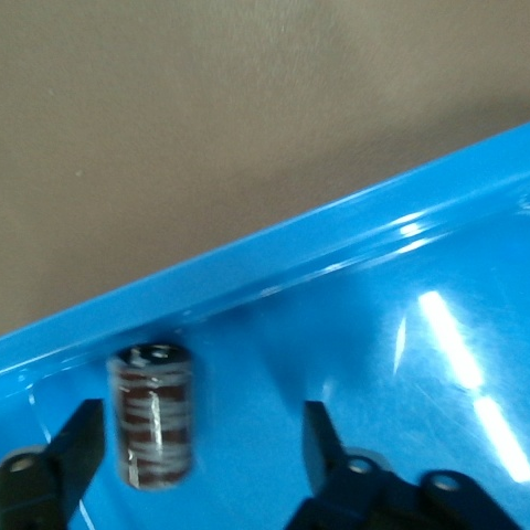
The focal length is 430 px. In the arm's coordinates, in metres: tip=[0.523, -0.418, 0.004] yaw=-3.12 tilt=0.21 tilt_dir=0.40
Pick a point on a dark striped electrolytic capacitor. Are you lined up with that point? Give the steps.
Dark striped electrolytic capacitor: at (155, 414)
Where the gripper would land: (208, 420)
Gap right in the image ≈ -0.014 m
Gap up in the image ≈ 0.014 m
Image right, in the arm's axes = (cos(yaw), sin(yaw)) = (cos(-3.12), sin(-3.12)) = (-1.000, -0.022)
Image up, in the arm's axes = (-sin(yaw), cos(yaw)) = (0.022, -1.000)
Move = gap right * image right + gap up * image up = -0.014 * (-1.000, -0.022) + 0.014 * (0.022, -1.000) = (0.014, -0.014) m
New position = tip + move = (0.523, -0.418) + (0.014, -0.014) = (0.537, -0.432) m
Distance to move = sqrt(0.014^2 + (-0.014)^2) = 0.01980 m
Lined up (within 0.02 m)? 0.01980 < 0.02, so yes
